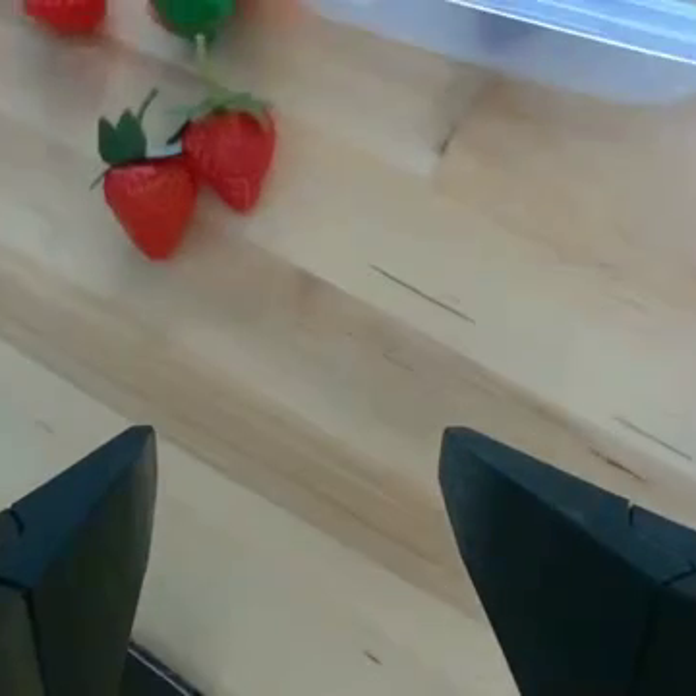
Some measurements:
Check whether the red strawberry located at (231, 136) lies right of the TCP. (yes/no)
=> No.
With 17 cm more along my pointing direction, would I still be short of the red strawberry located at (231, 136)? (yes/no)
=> No.
